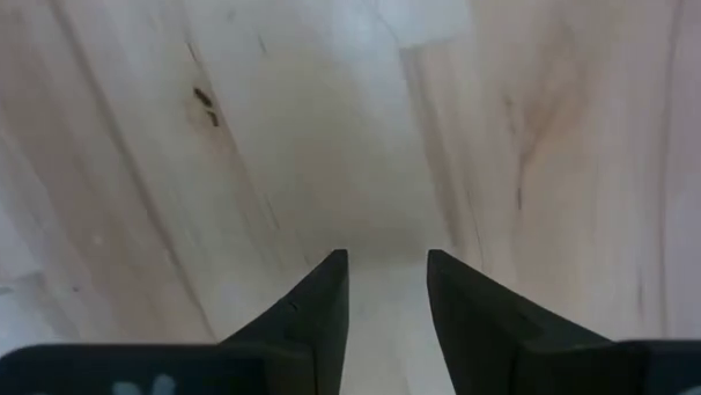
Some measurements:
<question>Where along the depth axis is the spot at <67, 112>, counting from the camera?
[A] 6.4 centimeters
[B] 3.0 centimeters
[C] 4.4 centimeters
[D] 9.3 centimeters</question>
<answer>D</answer>
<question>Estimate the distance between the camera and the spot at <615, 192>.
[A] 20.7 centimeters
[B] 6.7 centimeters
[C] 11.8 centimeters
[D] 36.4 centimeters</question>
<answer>C</answer>
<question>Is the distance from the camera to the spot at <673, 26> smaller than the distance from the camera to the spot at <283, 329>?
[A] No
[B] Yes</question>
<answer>A</answer>
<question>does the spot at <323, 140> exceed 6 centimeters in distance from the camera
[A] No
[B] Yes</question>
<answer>B</answer>
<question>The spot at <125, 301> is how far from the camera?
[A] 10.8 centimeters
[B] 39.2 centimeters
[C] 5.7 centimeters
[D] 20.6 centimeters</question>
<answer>A</answer>
